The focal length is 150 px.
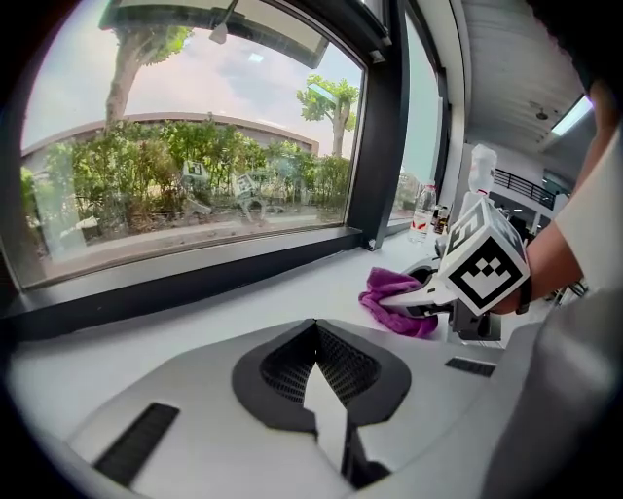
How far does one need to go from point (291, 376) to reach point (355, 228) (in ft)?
1.467

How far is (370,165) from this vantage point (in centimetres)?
38.3

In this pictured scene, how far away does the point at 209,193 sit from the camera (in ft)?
0.730

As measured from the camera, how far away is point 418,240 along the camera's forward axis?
2.056ft

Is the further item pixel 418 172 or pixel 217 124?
pixel 418 172

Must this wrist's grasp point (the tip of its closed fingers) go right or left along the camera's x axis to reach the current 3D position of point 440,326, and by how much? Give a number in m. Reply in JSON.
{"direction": "right", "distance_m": 0.216}

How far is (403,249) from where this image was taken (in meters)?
0.512

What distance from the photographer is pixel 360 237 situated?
1.462 ft

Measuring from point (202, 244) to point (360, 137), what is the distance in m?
0.504

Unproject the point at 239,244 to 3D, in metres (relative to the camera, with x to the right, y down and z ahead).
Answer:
(-0.132, -0.008, 0.254)

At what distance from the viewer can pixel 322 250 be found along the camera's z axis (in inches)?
13.32

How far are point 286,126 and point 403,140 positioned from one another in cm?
33.5

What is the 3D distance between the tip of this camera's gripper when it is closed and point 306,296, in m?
0.128

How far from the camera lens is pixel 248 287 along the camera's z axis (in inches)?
8.93

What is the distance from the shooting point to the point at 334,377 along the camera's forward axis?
0.260 ft

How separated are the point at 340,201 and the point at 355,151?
0.554 feet

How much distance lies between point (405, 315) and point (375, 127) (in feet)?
1.584

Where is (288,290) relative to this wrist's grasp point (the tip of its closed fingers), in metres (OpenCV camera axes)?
(-0.047, 0.018, 0.128)

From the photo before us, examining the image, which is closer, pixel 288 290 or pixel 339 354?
pixel 339 354

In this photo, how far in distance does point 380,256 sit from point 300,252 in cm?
26.1

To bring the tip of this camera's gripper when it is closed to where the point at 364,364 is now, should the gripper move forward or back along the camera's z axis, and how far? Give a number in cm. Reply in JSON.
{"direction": "back", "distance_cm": 5.2}

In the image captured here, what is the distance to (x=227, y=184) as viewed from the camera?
0.238 metres

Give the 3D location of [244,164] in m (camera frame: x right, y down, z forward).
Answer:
(-0.128, -0.161, 0.244)

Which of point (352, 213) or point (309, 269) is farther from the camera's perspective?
point (352, 213)

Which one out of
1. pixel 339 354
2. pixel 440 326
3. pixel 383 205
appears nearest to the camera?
pixel 339 354

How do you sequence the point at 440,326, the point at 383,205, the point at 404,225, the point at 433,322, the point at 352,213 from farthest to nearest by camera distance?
the point at 404,225 > the point at 352,213 > the point at 383,205 > the point at 440,326 > the point at 433,322

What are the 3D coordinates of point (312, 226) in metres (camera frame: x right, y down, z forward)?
(0.002, -0.061, 0.407)
